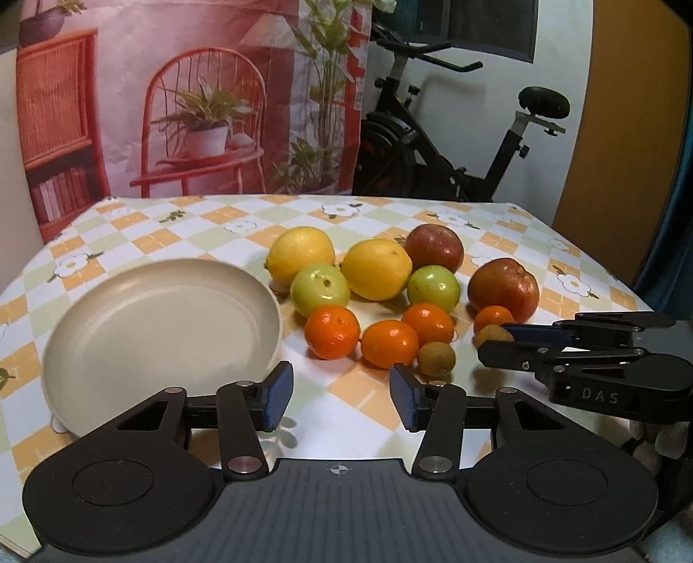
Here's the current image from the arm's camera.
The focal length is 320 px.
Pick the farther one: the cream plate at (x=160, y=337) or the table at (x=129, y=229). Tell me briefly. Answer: That's the table.
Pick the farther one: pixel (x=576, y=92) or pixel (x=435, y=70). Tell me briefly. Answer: That's pixel (x=435, y=70).
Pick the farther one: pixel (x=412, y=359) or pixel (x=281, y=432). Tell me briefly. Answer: That's pixel (x=412, y=359).
